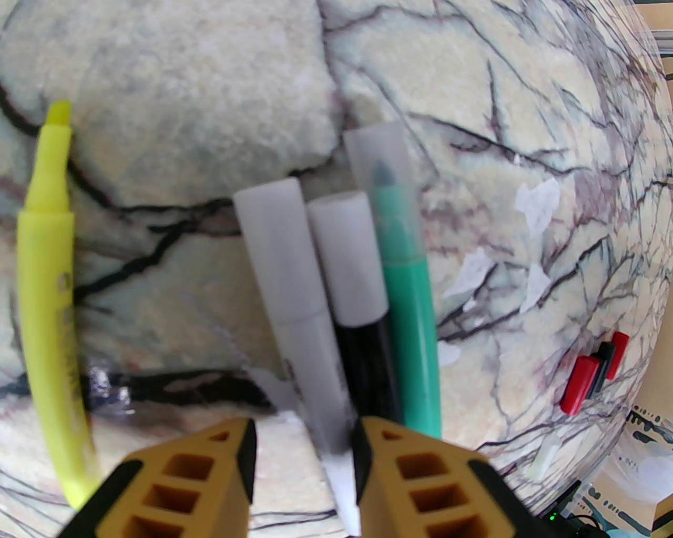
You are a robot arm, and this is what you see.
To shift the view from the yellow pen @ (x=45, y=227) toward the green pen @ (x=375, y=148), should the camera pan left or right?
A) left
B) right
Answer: B) right
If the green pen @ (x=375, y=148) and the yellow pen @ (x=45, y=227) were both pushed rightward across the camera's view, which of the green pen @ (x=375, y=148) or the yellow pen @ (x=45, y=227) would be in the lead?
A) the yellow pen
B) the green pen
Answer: B) the green pen
